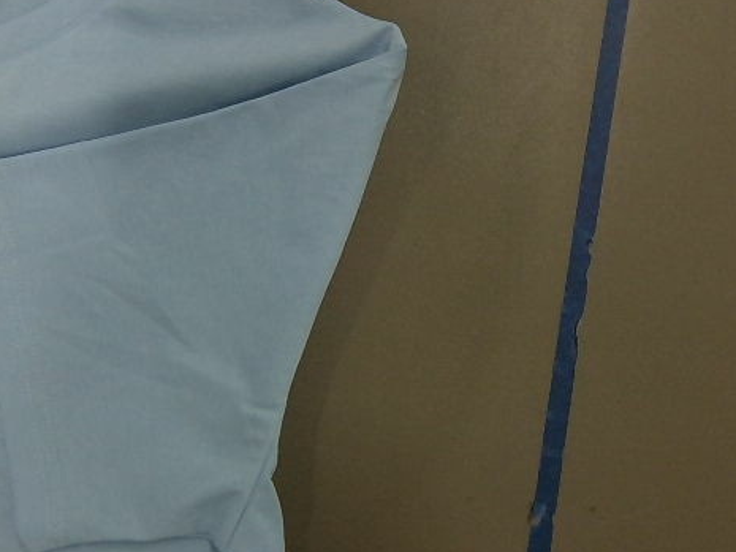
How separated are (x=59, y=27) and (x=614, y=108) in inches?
10.57

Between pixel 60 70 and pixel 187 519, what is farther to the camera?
pixel 60 70

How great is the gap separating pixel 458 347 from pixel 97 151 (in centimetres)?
19.2

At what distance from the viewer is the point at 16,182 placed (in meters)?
0.339

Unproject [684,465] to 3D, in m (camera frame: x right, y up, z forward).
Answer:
(0.141, -0.085, 0.333)

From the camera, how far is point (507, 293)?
1.111 ft

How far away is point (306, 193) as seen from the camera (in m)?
0.333

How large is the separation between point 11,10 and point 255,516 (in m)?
0.266

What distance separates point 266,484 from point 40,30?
24.0 centimetres

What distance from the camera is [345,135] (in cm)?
32.7

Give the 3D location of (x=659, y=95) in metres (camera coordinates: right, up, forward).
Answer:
(0.137, 0.085, 0.345)

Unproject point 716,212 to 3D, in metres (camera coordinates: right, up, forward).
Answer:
(0.161, 0.029, 0.341)

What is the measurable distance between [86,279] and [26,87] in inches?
3.88

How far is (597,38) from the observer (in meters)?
0.347

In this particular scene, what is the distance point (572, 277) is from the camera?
0.339 m

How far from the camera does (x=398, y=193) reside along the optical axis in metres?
0.343

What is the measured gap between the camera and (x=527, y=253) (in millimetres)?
340

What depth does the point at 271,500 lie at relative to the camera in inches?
12.55

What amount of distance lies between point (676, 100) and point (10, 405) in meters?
0.338
